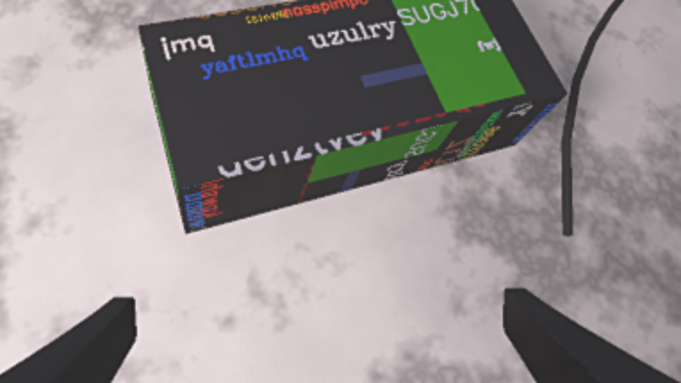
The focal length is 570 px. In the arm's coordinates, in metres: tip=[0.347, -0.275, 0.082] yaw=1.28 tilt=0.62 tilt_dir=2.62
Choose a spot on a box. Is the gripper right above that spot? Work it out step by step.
Box: pixel (341, 91)
Where the gripper would land if lowered straight down: (273, 368)
Offset right in the picture ≈ 0.023 m
Offset up in the picture ≈ 0.113 m
Picture right, in the arm's axes = (cos(yaw), sin(yaw)) = (cos(1.28), sin(1.28)) = (0.287, 0.958)
Picture up, in the arm's axes = (-sin(yaw), cos(yaw)) = (-0.958, 0.287)
Move = offset right × picture right + offset up × picture up = 0.023 × (0.287, 0.958) + 0.113 × (-0.958, 0.287) = (-0.102, 0.054) m
Target = tip + move = (0.347, -0.275) + (-0.102, 0.054) = (0.245, -0.221) m
Distance to move = √((-0.102)² + 0.054²) = 0.115 m
Lined up (within 0.02 m)? 0.115 ≥ 0.02, so no
